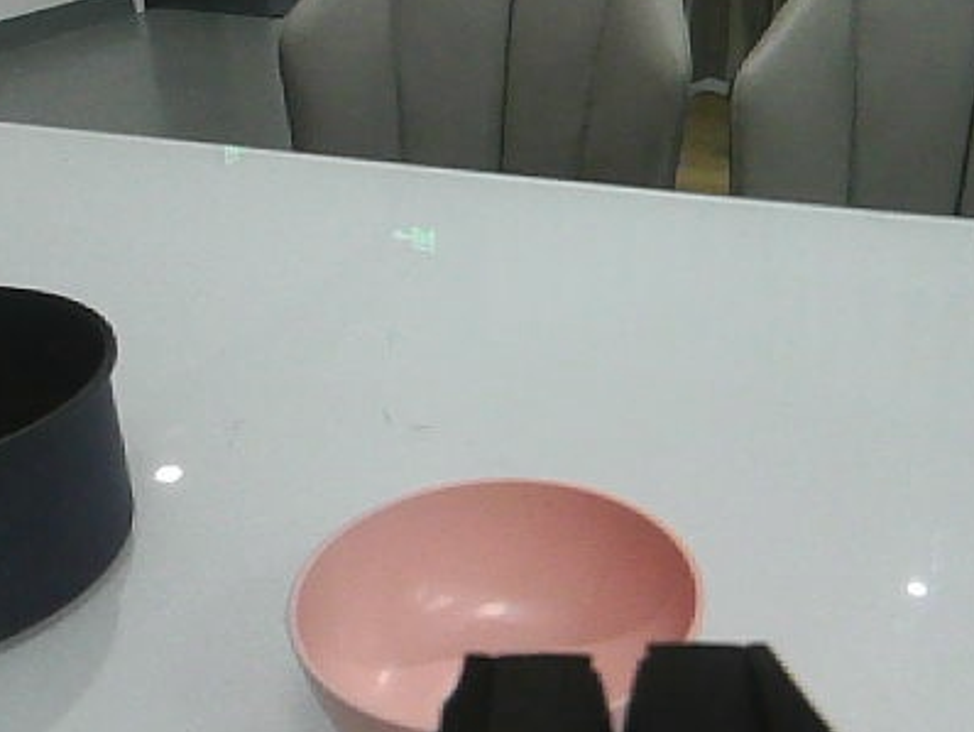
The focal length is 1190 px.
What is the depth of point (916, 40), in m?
1.197
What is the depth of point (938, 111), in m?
1.214
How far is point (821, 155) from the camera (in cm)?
120.7
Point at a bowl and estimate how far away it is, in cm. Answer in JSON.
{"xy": [495, 566], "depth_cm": 44.7}
